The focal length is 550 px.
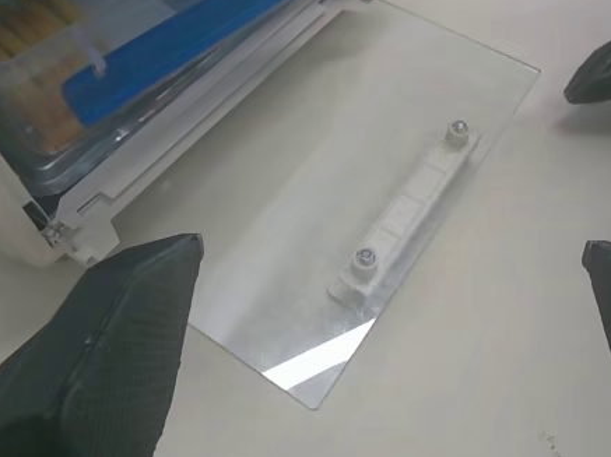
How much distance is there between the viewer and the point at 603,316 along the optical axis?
3.59 inches

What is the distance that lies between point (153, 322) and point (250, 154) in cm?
24.4

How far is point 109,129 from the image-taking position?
10.06 inches

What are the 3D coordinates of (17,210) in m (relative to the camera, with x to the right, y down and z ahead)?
(-0.111, -0.007, 0.222)

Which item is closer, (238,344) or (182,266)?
(182,266)

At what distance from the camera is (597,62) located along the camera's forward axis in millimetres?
310

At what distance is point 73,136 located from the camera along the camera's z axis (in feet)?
0.776

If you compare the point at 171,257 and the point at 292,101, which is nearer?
the point at 171,257

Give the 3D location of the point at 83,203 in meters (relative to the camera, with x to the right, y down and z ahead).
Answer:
(-0.092, -0.011, 0.238)

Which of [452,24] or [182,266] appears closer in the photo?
[182,266]

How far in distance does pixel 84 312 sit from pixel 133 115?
8.33 inches

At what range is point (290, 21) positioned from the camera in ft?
1.098

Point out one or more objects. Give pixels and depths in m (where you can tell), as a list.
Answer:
- container (119, 37)
- door handle (411, 211): 0.291 m

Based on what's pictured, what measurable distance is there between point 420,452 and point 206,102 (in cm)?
19.9

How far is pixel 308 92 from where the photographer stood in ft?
1.125

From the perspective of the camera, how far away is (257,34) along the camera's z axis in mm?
321

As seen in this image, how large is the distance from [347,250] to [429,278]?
0.044 metres

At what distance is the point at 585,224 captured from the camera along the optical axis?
0.279 meters
